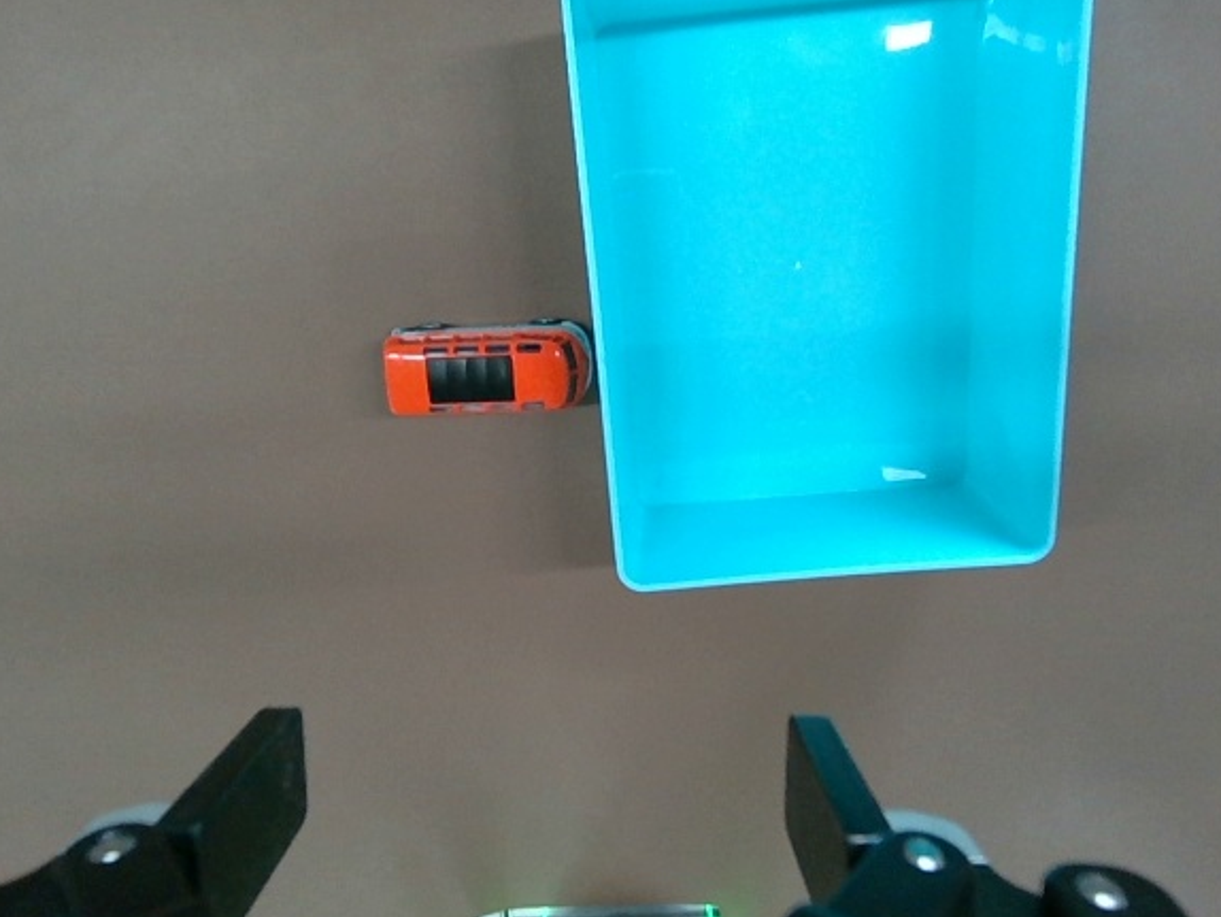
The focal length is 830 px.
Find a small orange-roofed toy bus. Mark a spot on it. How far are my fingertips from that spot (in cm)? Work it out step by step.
Where the fingertips would meet: at (552, 732), depth ≈ 16.4 cm
Small orange-roofed toy bus: at (443, 367), depth ≈ 47.6 cm
Forward = object depth - fingertip depth = 47.6 - 16.4 = 31.2 cm
Right of the fingertips ≈ -8.4 cm
Down from the fingertips ≈ -9.8 cm
Distance = √(forward² + right² + down²) = √(31.2² + (-8.4)² + (-9.8)²) = 33.8 cm
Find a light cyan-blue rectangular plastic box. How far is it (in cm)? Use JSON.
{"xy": [830, 122], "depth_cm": 48.3}
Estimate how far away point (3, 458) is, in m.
0.557
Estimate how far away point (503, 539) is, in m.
0.566
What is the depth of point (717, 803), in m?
0.624
